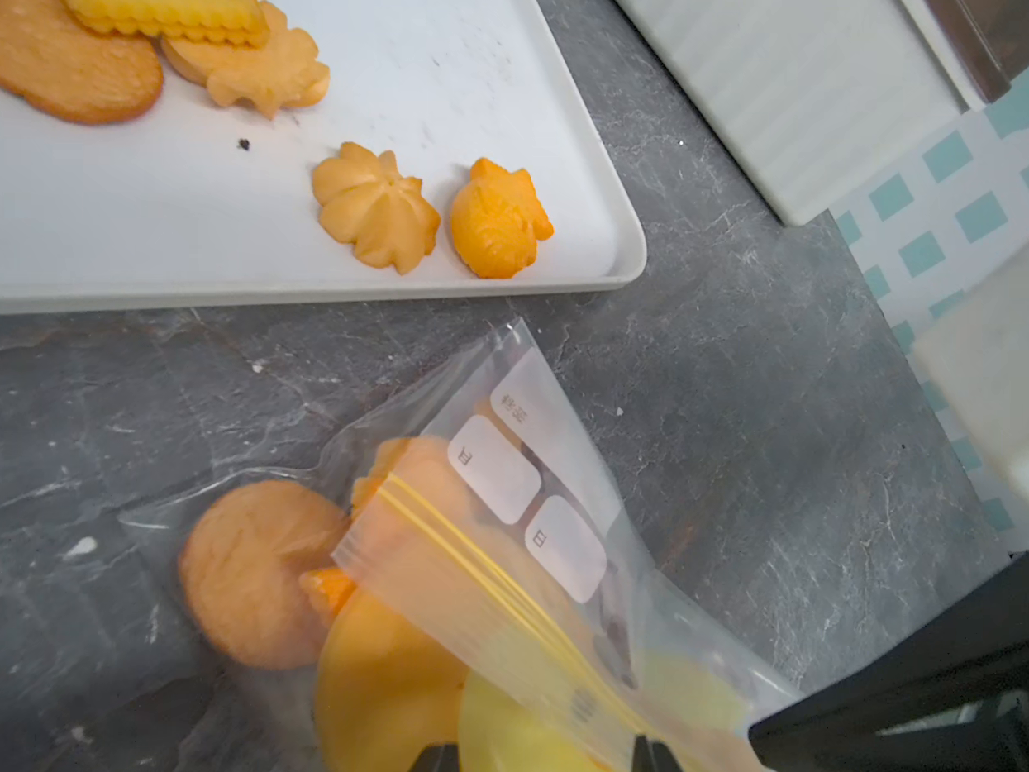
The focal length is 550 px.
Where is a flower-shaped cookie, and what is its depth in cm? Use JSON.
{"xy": [376, 216], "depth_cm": 17.8}
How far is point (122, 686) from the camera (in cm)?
11.1
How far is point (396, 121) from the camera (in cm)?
21.3
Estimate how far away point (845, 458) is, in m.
0.355
